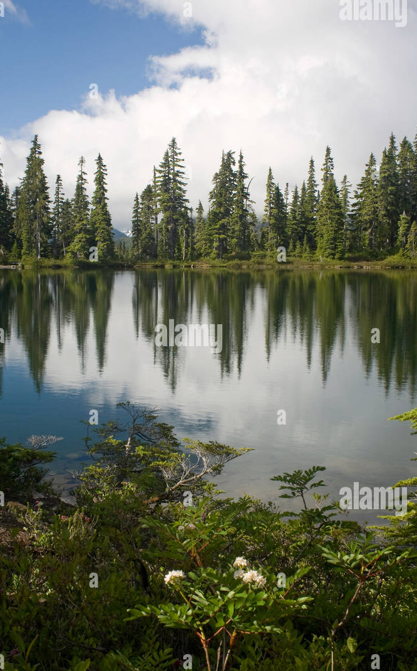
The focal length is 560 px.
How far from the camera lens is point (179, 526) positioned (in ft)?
12.9

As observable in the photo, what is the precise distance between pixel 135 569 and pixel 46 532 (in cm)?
167

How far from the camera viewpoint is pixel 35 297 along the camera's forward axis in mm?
41900

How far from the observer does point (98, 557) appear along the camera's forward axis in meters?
4.71

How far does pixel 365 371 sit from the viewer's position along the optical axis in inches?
803

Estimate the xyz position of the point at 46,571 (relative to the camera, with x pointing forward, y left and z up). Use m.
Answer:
(4.18, 1.24, -1.80)

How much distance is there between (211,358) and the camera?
23.0m

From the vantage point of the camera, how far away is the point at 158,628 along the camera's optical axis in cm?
338

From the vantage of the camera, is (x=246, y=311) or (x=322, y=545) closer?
(x=322, y=545)

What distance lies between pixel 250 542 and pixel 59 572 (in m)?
1.82

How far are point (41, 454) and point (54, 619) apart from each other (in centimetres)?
541

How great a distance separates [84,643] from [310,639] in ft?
4.42

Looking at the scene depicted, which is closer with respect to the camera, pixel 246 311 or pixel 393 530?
pixel 393 530

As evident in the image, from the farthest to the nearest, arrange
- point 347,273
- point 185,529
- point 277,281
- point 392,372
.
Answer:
point 347,273 > point 277,281 > point 392,372 > point 185,529

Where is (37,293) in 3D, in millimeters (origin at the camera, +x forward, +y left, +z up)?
(44690, 13596, 3302)

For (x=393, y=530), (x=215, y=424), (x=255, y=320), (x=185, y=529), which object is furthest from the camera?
(x=255, y=320)

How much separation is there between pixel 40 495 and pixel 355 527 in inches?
189

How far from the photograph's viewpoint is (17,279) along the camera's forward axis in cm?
5857

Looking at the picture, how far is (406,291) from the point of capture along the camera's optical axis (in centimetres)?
4728

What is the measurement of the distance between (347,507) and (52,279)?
56244 millimetres

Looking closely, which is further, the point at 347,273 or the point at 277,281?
the point at 347,273

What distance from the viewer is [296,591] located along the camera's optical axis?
3.69 meters

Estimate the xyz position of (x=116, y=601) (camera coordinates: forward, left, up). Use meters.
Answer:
(3.45, 0.58, -1.67)
